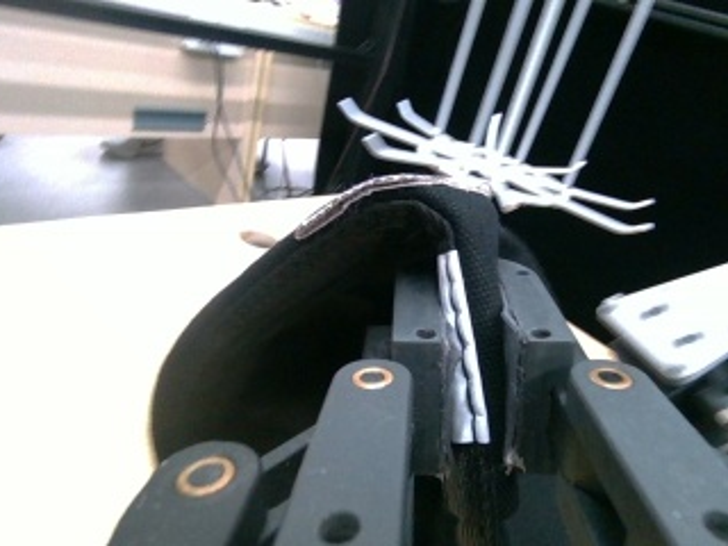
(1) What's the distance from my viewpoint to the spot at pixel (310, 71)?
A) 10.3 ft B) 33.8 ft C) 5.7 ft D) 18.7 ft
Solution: C
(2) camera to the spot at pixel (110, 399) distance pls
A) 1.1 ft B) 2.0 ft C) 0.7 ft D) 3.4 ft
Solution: A
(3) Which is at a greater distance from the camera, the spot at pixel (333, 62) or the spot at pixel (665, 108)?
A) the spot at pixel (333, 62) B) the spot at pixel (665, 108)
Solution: A
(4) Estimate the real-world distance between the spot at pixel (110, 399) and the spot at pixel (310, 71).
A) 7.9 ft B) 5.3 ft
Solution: B
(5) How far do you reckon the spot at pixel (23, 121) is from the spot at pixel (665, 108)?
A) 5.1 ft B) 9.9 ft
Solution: A
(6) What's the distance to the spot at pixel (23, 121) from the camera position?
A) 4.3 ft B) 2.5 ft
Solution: A
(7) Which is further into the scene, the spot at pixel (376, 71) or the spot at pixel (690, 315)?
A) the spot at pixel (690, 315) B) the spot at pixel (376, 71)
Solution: B
